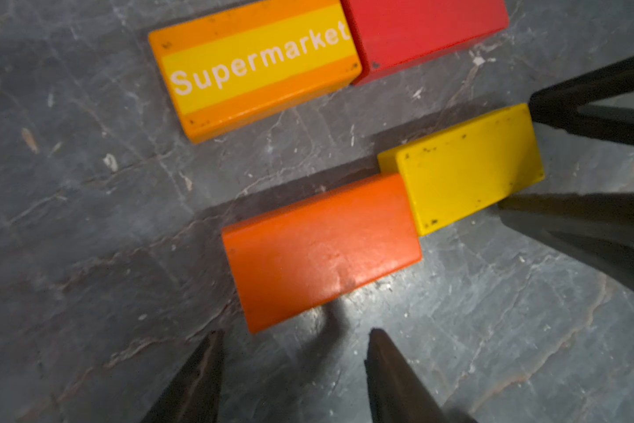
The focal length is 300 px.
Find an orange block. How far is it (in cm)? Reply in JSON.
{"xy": [320, 250], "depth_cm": 9.0}
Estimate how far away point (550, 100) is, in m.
0.115
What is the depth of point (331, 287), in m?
0.091
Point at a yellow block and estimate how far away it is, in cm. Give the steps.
Pixel: (465, 165)
Opposite edges: (449, 128), (480, 209)
Size in the image = √((480 - 449)² + (209 - 128)²) = 87 px
Real size ≈ 3.0 cm
Depth = focal length · real size / size in the image = 300 · 3.0 / 87 = 10.3 cm
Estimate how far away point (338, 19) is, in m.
0.092
